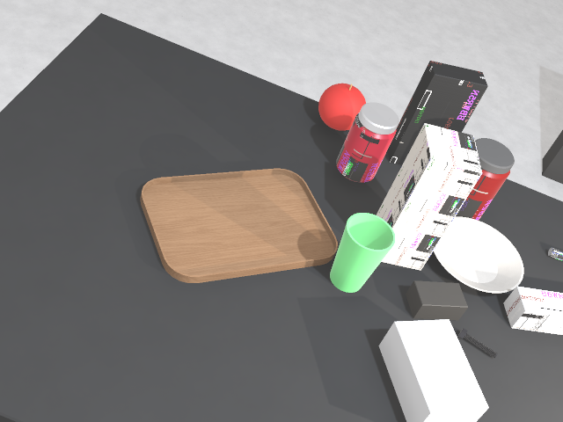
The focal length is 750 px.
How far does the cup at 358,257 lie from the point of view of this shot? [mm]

937

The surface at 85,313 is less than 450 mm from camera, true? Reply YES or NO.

NO.

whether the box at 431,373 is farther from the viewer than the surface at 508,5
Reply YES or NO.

NO.

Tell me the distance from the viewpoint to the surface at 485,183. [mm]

1090

